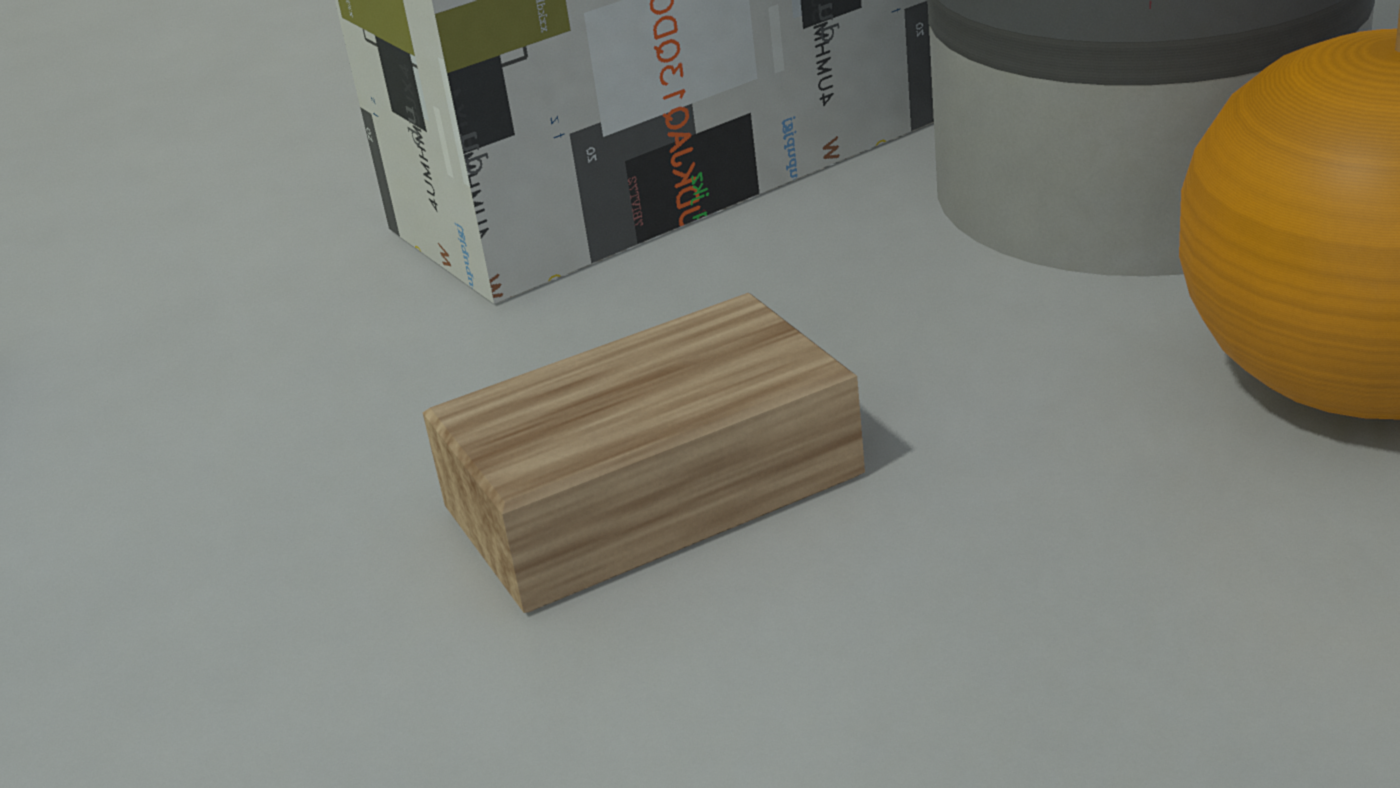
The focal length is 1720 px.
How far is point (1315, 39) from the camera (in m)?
0.32
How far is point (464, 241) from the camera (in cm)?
35.8
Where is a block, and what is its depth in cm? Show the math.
Position in the image: (644, 447)
Edges: (454, 518), (853, 373)
Apparent size = √((853 - 454)² + (518 - 373)²) = 425 px
True size ≈ 7.0 cm
Depth = focal length · true size / apparent size = 1720 · 7.0 / 425 = 28.3 cm
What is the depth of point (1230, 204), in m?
0.27
